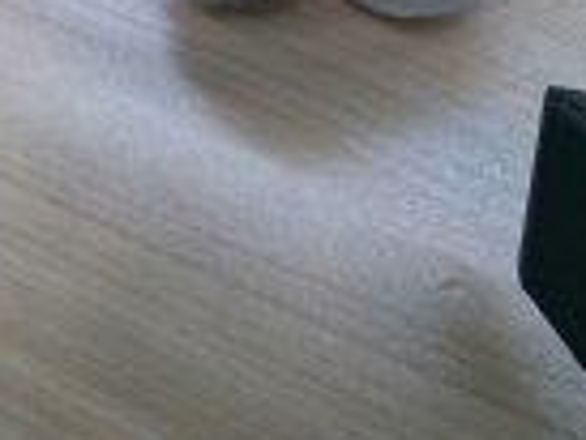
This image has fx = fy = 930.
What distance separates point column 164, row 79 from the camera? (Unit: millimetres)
132 mm or so.
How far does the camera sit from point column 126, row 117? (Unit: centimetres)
It's 13.0 cm away.
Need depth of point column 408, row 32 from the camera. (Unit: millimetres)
It's 134 mm away.
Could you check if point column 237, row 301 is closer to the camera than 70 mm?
Nope
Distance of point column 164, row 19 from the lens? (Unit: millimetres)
Close to 135 mm.
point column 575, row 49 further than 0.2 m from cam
Nope
